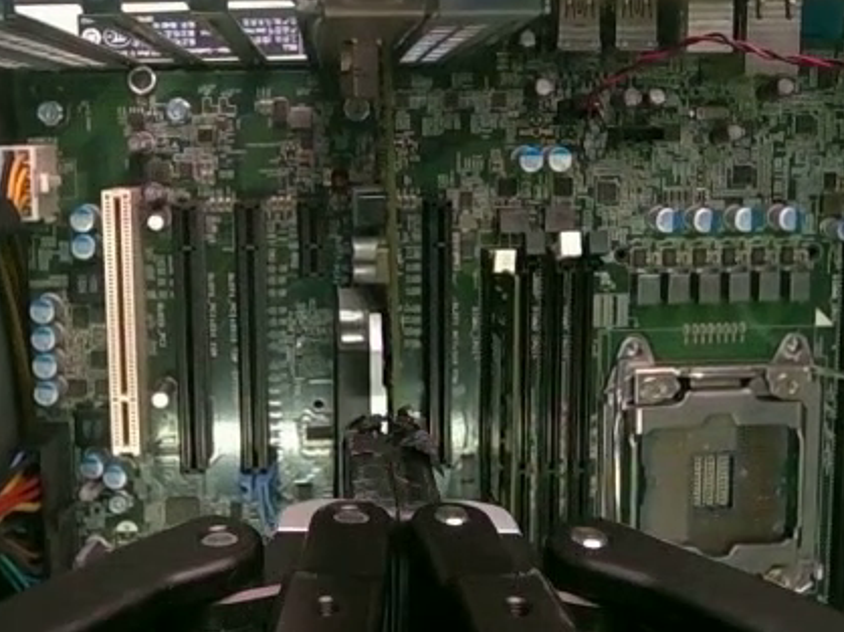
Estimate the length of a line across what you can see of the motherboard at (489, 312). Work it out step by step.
True span ~ 27.1 cm
Edges: (33, 337), (842, 294)
Span in pixels = sqrt((842 - 33)**2 + (337 - 294)**2) = 810 px
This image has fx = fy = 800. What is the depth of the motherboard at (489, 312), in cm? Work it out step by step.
Distance = focal length * true span / span in pixels = 800 * 27.1 / 810 = 26.8 cm
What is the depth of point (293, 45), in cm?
21.1
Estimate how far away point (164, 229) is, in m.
0.260
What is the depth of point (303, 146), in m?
0.262
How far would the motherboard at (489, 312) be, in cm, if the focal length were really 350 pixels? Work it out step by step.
Distance = focal length * true span / span in pixels = 350 * 27.1 / 810 = 11.7 cm
